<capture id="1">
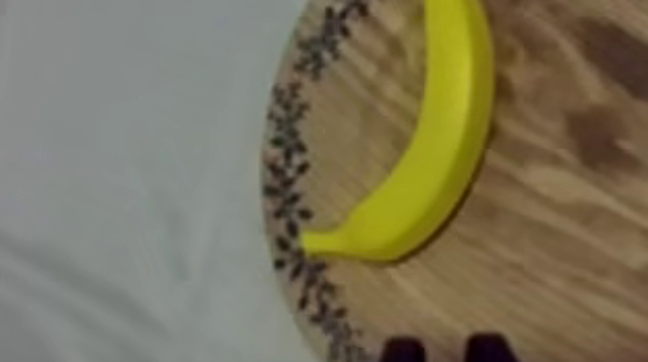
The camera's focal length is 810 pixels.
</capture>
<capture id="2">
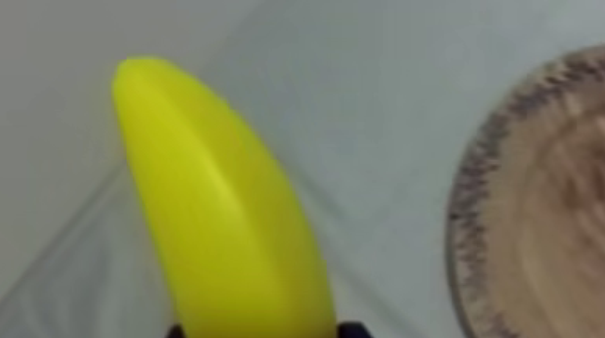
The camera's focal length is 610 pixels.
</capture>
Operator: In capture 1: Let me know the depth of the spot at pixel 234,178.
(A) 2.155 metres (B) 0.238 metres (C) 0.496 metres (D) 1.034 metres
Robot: C
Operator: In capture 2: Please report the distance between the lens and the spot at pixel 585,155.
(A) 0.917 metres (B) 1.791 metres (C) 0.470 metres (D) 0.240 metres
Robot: C
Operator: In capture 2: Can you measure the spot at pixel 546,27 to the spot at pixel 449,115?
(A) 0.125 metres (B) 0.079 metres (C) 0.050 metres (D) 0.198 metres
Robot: A
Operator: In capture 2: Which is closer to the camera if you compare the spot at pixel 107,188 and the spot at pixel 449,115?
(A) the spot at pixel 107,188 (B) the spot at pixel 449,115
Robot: B
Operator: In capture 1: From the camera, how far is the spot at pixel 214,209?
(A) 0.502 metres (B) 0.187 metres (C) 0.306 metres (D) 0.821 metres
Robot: A
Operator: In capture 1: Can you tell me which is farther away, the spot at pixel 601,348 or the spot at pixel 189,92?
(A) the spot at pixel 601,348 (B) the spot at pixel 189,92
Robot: B
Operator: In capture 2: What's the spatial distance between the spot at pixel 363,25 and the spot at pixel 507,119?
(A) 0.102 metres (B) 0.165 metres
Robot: B
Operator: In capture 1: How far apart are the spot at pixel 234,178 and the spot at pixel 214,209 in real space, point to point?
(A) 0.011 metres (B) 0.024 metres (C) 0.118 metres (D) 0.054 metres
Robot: B
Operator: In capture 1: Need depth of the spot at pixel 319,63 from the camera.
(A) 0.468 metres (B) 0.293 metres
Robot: A
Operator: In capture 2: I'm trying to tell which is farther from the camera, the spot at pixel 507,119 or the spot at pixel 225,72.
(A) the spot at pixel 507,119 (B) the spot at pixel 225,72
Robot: B
